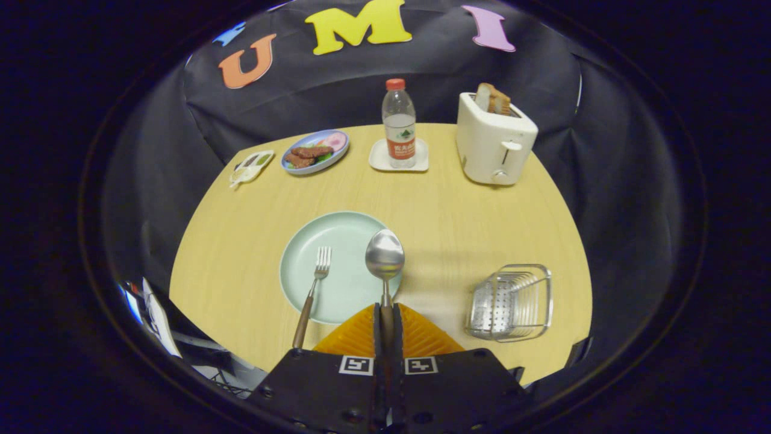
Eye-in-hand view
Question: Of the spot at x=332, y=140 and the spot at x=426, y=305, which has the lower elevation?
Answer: the spot at x=426, y=305

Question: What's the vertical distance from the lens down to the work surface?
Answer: 29.2cm

